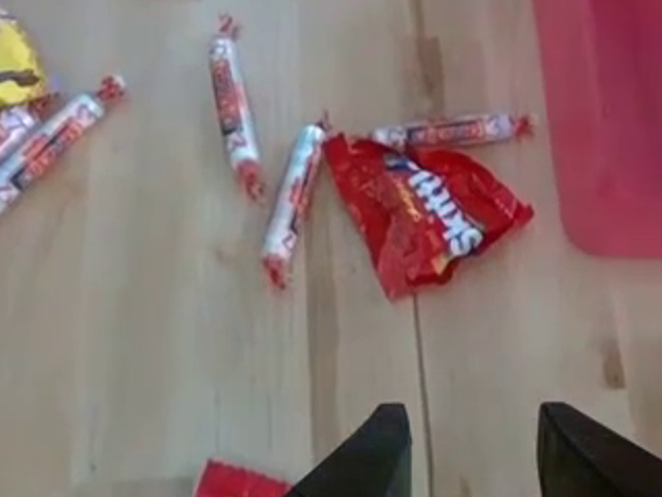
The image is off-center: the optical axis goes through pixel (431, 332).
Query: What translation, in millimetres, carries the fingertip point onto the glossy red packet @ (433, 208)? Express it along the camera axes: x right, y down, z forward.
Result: -8, -66, 165
